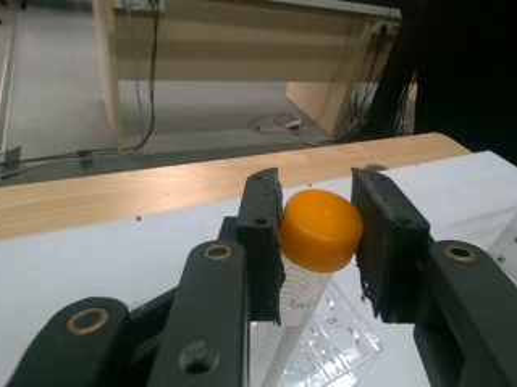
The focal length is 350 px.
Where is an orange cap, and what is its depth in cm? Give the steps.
Location: (320, 229)
Edges: (285, 217), (355, 245)
Apparent span = √((355 - 285)² + (245 - 217)²) = 75 px
Actual span ≈ 2.0 cm
Distance from the camera = focal length × actual span / apparent span = 350 × 2.0 / 75 = 9.3 cm
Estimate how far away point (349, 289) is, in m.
0.314
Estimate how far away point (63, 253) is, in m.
0.284
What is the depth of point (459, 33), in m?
1.268
